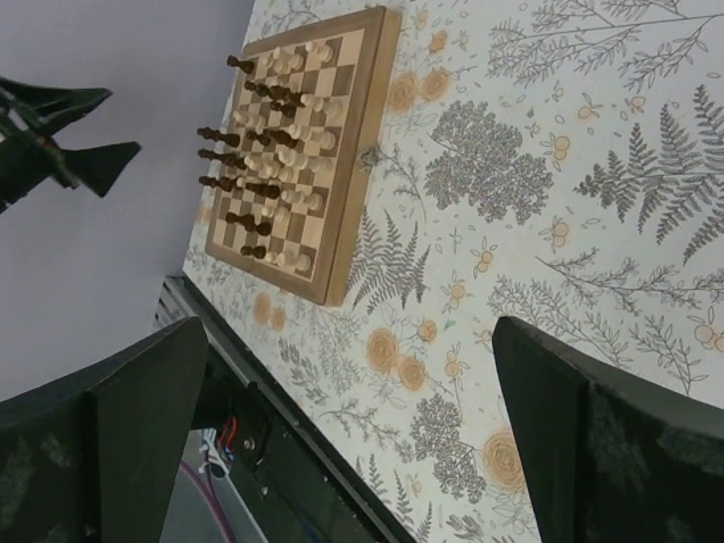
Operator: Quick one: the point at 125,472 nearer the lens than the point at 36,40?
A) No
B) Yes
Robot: B)
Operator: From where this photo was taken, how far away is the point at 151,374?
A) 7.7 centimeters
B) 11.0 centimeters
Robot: B)
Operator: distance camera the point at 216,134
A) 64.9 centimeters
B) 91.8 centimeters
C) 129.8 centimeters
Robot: A)
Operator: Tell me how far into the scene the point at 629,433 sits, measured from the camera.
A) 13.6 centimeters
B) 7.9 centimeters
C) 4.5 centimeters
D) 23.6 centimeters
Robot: B)
